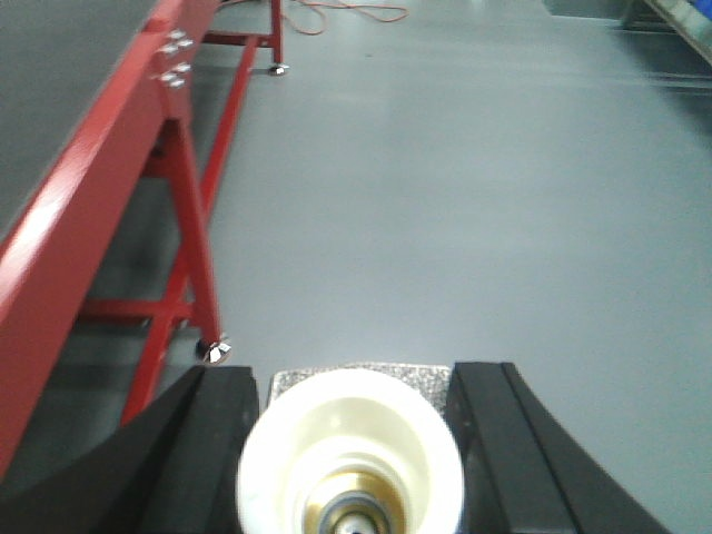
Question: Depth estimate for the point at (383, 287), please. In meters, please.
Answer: 1.52

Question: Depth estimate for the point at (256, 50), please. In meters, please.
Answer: 2.45

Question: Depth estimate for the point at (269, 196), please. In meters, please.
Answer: 1.75

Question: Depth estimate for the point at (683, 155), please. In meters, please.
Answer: 2.05

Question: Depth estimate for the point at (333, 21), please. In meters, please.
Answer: 2.64

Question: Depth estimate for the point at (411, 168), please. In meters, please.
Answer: 1.89

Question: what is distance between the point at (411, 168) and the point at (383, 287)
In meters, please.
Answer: 0.55

